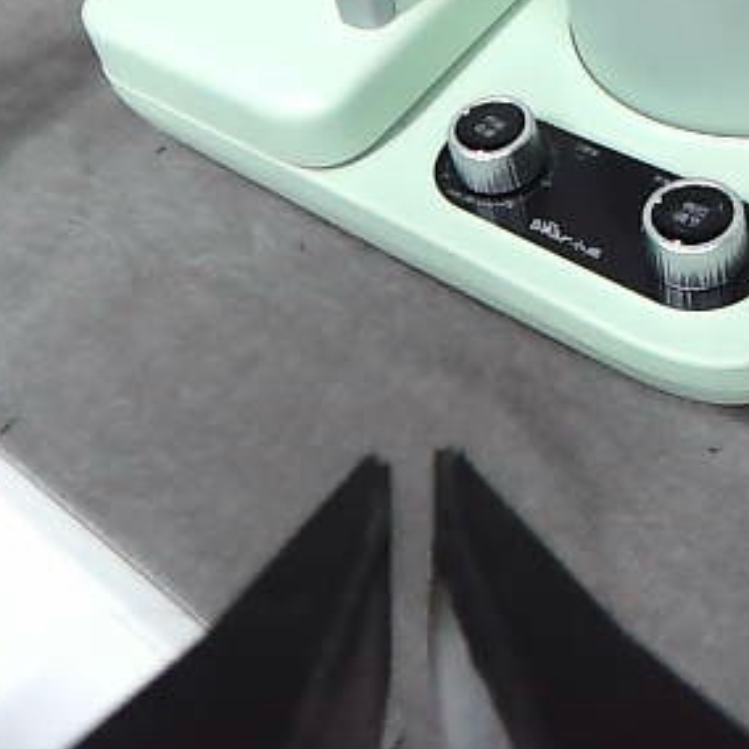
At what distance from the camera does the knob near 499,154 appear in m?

Estimated at 0.427 m.

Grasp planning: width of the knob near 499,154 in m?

Best guess: 0.033 m.

